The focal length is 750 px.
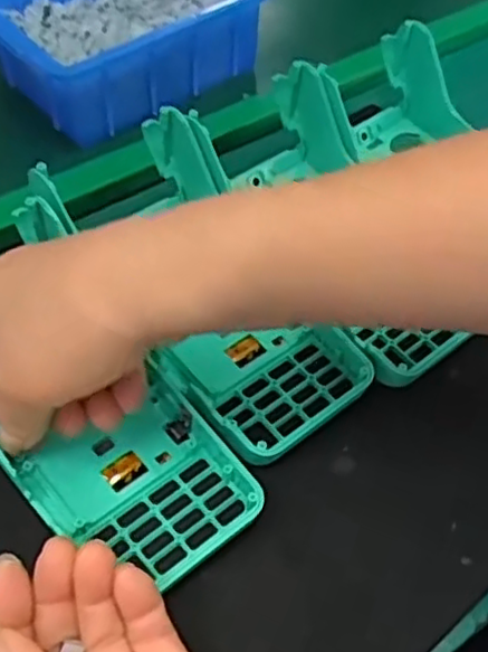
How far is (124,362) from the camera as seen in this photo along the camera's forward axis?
10.33 inches

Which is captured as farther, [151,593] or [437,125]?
[437,125]

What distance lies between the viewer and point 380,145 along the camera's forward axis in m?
0.453

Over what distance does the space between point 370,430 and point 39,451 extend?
0.478ft

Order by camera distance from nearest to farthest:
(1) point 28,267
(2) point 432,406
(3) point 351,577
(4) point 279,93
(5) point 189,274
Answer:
(5) point 189,274 → (1) point 28,267 → (3) point 351,577 → (2) point 432,406 → (4) point 279,93

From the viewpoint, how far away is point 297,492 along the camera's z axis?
12.69 inches

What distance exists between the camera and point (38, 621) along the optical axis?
26.0cm

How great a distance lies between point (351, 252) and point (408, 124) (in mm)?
253

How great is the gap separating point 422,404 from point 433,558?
0.070m

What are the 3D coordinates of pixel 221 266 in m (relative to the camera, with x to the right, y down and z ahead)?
(-0.007, -0.019, 0.246)

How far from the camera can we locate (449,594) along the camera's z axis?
11.89 inches

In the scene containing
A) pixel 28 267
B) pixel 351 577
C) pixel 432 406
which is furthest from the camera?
pixel 432 406

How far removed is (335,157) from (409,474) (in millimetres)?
186

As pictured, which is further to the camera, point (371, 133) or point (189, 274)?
point (371, 133)

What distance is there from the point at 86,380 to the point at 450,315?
128 millimetres

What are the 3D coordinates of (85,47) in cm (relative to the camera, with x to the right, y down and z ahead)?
(-8.7, -15.4, 43.9)

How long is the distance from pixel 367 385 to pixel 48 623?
16.6 centimetres

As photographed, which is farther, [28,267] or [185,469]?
[185,469]

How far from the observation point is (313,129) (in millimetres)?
421

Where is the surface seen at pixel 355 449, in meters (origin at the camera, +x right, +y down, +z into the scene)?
(0.051, 0.056, 0.336)

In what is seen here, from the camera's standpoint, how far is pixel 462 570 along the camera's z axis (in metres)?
0.305

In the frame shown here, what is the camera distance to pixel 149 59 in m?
0.414

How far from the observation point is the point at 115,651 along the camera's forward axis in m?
0.258
